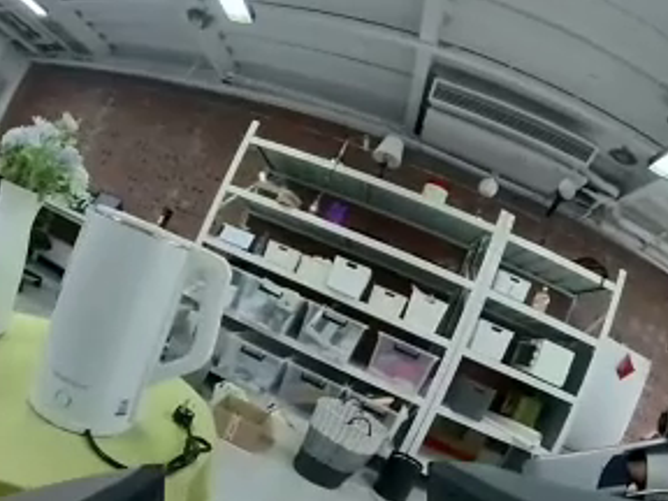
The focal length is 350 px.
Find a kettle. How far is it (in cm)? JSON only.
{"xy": [126, 279], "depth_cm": 34.7}
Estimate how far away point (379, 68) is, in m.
2.493
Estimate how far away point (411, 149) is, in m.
2.813
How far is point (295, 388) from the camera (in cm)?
225.8
